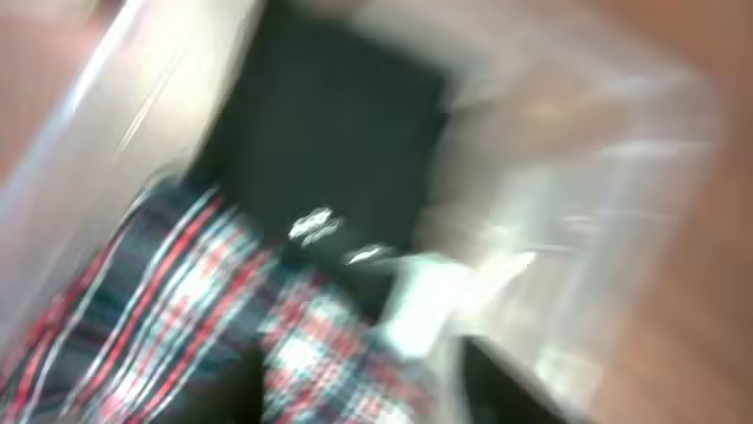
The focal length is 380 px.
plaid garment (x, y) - [177, 293]
